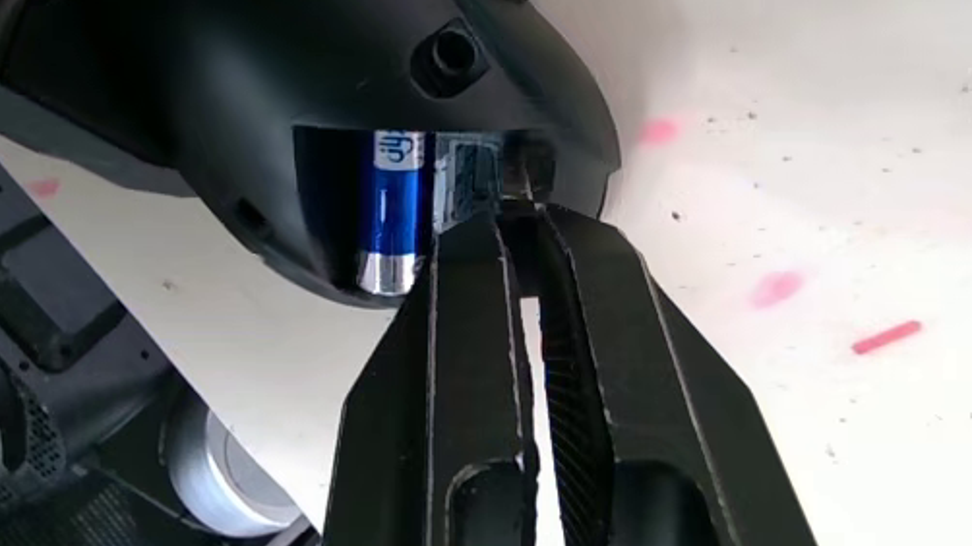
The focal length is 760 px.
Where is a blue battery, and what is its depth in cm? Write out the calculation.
Position in the image: (395, 182)
Edge pixels: (365, 212), (429, 215)
Size in the image = sqrt((429 - 365)^2 + (215 - 212)^2) = 64 px
Actual size: about 1.0 cm
Depth = focal length * actual size / size in the image = 760 * 1.0 / 64 = 11.9 cm
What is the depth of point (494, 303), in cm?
7.4
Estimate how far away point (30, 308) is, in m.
0.33
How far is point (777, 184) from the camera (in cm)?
12.8
